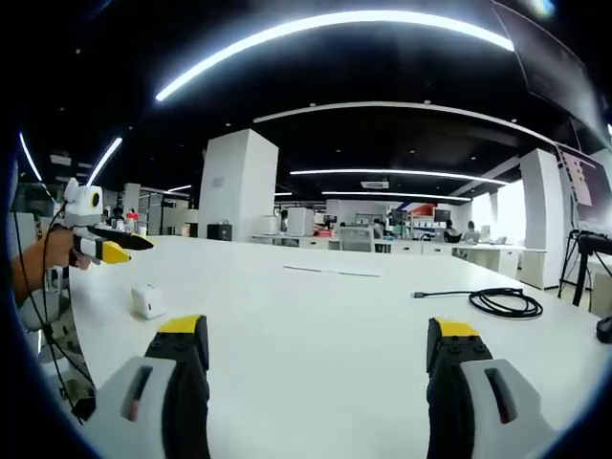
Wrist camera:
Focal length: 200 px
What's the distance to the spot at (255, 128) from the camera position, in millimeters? Somewhere near 3347 mm.
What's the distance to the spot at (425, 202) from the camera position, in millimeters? Somewhere near 5165 mm.
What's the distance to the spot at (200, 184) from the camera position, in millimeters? Somewhere near 3550 mm.
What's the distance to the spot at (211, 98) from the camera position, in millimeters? Somewhere near 2320 mm.
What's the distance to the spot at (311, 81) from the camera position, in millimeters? Somewhere near 2174 mm.
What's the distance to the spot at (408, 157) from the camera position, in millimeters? Somewhere near 4046 mm.
